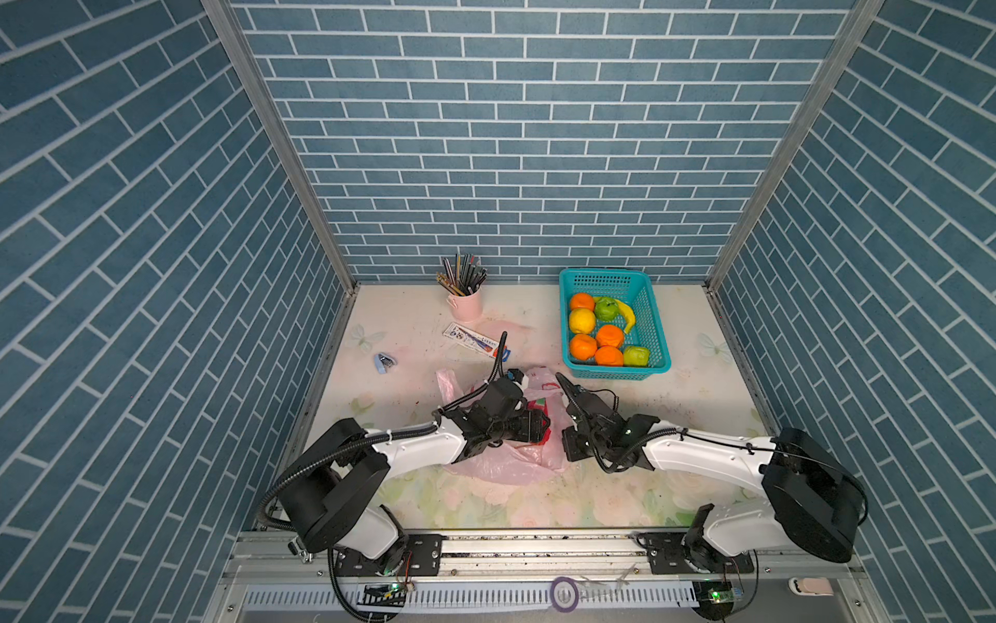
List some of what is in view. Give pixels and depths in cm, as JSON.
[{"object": "small blue clip", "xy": [382, 361], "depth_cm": 102.5}, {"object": "green pepper in basket", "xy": [607, 307], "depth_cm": 109.7}, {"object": "pink pencil cup", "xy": [465, 309], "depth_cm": 108.1}]
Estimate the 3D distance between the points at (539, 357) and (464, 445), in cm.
49.5
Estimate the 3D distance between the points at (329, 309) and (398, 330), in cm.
23.8
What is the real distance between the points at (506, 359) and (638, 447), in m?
0.51
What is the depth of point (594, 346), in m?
1.01
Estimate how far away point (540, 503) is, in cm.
81.7
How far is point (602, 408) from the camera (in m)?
0.68
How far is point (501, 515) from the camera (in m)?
0.80
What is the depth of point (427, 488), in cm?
83.7
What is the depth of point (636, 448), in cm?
59.8
